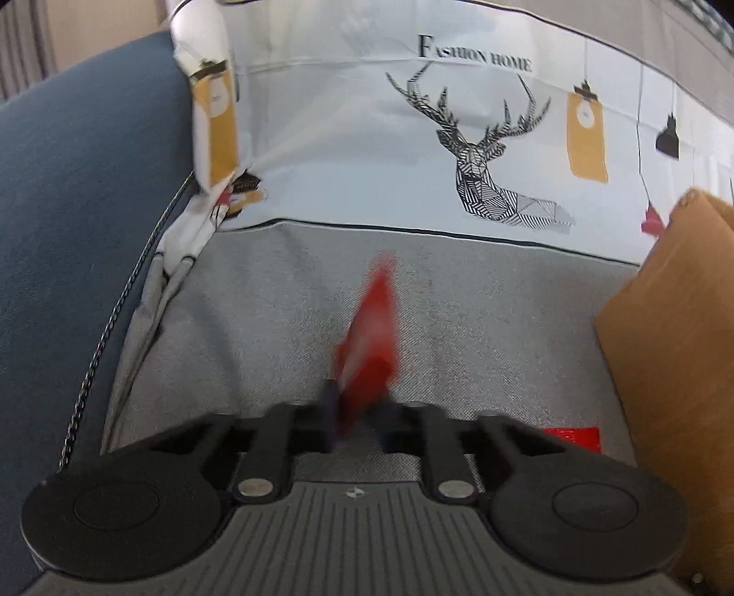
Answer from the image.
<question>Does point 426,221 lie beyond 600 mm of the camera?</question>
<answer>No.</answer>
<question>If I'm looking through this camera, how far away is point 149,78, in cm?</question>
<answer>I'd estimate 17.5 cm.</answer>
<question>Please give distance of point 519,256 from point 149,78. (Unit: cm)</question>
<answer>The distance is about 32.0 cm.</answer>
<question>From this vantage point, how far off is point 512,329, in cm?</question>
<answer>Somewhere near 20.3 cm.</answer>
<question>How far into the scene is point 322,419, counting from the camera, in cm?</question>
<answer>Point 322,419 sits about 9.5 cm away.</answer>
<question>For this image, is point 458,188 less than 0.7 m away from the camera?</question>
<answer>Yes.</answer>
